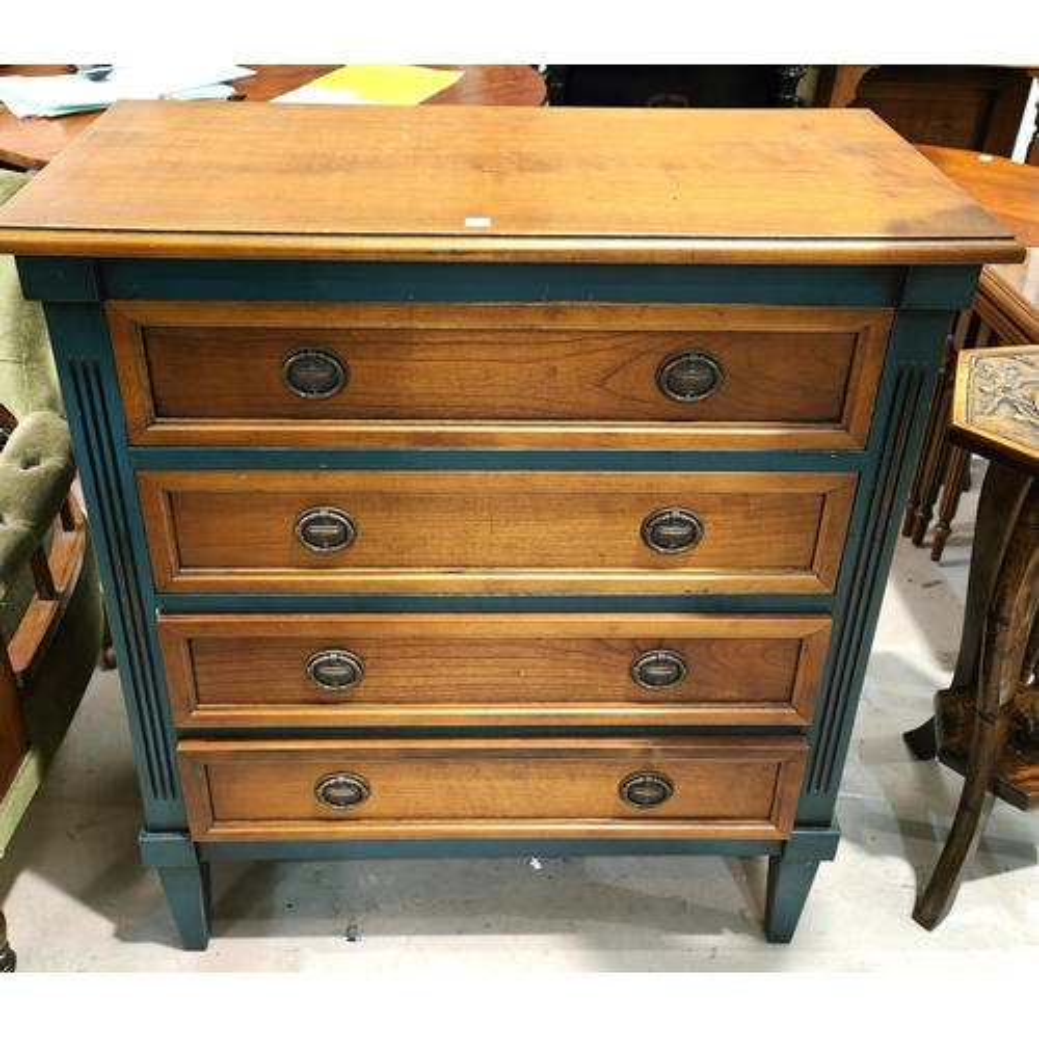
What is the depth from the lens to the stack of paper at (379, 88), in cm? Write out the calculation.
Edges: (273, 99), (462, 74)
Physical span across the view ≈ 39.8 cm
Span in the image = √((462 - 273)² + (99 - 74)²) = 191 px
Focal length ≈ 1050 px
Distance from the camera = focal length × physical span / span in the image = 1050 × 39.8 / 191 = 218.8 cm
